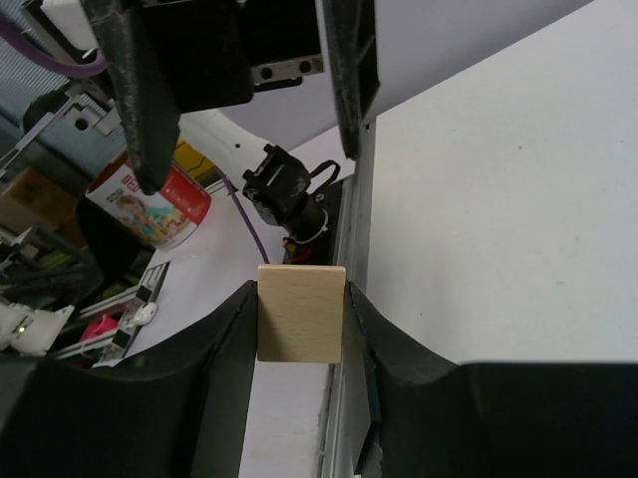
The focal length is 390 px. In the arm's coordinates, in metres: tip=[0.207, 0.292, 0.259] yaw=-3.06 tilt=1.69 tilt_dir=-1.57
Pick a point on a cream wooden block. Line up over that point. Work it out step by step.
Cream wooden block: at (301, 314)
Spot straight below the gripper: (492, 470)
Error right in the image ≈ 0.004 m
Error up in the image ≈ -0.015 m (measured parallel to the ground, though from here the point appears above the landing spot)
Image right, in the arm's axes = (cos(yaw), sin(yaw)) = (cos(-3.06), sin(-3.06)) = (-0.997, -0.082)
Image up, in the arm's axes = (-sin(yaw), cos(yaw)) = (0.082, -0.997)
Move = error right × image right + error up × image up = 0.004 × (-0.997, -0.082) + (-0.015) × (0.082, -0.997) = (-0.005, 0.015) m
New position = tip + move = (0.207, 0.292) + (-0.005, 0.015) = (0.202, 0.307) m
Length of the move = √((-0.005)² + 0.015²) = 0.016 m
Lined up before moving (within 0.02 m)? 0.016 < 0.02, so yes
